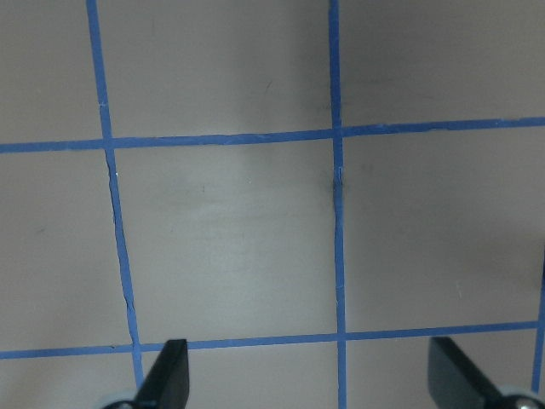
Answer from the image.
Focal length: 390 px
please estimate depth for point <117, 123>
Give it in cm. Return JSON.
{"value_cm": 41.1}
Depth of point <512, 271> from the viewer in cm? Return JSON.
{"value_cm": 45.5}
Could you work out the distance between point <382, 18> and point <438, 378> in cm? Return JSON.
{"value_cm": 36.3}
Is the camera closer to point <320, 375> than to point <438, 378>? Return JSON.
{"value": false}
